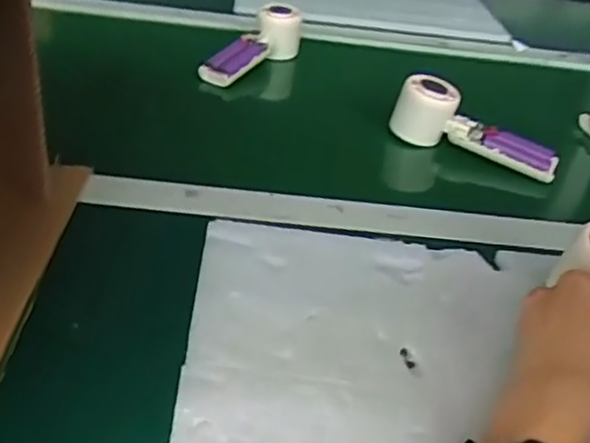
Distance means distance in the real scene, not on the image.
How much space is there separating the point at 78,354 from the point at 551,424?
259 millimetres

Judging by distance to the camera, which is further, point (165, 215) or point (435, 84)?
point (435, 84)

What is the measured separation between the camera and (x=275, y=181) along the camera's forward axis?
1078 millimetres

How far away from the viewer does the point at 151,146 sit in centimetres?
107.4

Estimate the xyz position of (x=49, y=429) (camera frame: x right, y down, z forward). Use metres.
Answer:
(-0.132, 0.111, 0.349)

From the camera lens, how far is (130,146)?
3.556 feet

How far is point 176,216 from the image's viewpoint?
0.519m

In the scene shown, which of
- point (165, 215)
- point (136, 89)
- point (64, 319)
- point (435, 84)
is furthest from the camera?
point (136, 89)

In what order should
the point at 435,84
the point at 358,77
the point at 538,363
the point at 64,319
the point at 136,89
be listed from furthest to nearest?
the point at 136,89, the point at 358,77, the point at 435,84, the point at 64,319, the point at 538,363

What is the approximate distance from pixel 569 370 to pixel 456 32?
705 millimetres

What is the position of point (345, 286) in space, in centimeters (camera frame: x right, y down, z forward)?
(3.5, 4.4, 46.0)

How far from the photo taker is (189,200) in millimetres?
528

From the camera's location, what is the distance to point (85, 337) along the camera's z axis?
40.4 cm

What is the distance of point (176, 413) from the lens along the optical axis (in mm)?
361

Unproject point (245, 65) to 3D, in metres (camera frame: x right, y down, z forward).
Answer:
(-0.055, -0.175, 0.725)

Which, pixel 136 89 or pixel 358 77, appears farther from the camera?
pixel 136 89

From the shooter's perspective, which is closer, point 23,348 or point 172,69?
point 23,348

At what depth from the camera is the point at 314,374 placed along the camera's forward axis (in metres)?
0.392

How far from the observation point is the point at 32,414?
1.159 ft

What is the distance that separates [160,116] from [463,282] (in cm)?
66.2

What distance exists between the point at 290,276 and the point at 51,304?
160 millimetres

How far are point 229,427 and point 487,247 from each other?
27.6cm

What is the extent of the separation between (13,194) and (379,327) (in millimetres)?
276
